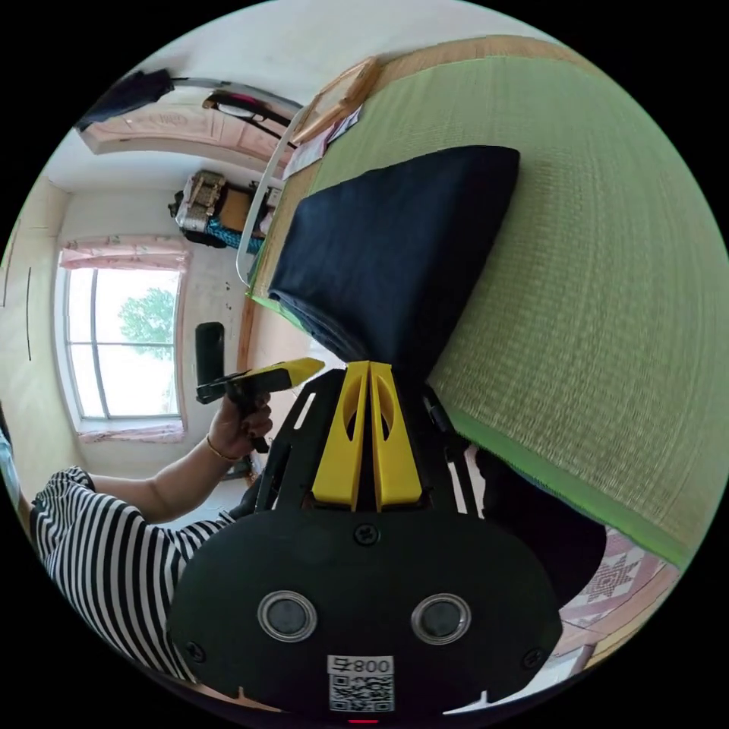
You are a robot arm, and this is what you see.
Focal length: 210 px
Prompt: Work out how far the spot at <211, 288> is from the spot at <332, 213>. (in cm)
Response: 428.4

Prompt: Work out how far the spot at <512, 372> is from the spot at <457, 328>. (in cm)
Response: 9.9

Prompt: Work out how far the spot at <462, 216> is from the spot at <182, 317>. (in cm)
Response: 486.8

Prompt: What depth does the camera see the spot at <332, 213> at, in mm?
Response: 439

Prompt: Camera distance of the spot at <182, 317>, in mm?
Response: 3171

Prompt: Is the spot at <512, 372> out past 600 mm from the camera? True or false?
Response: false

